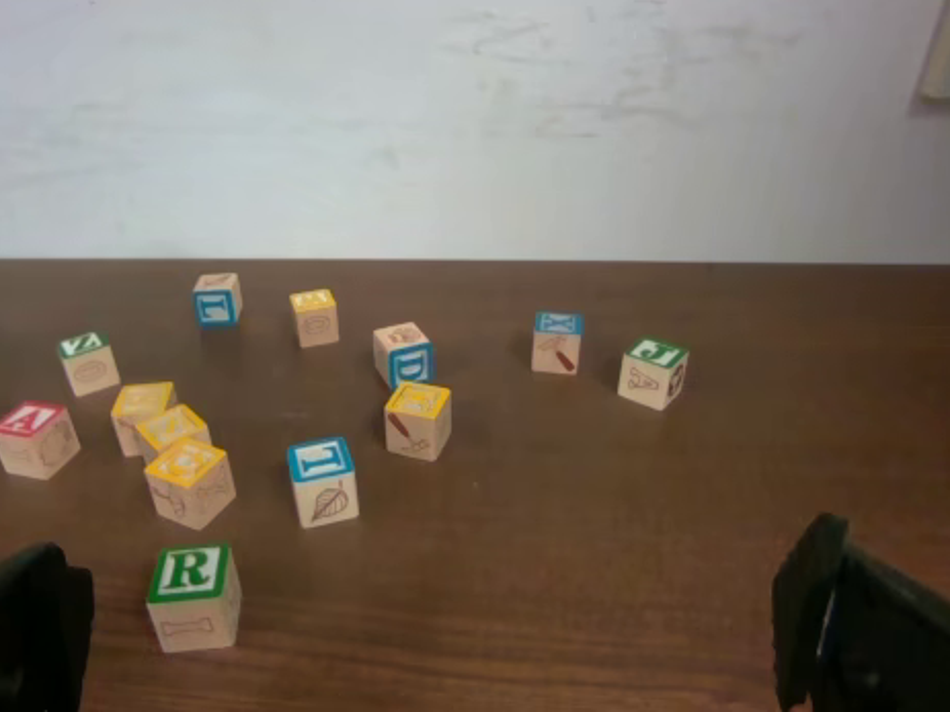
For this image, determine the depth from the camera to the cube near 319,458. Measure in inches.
Around 13.3in.

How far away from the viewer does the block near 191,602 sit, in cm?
Around 26.7cm.

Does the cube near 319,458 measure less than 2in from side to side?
Yes.

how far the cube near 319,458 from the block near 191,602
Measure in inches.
Around 3.7in.

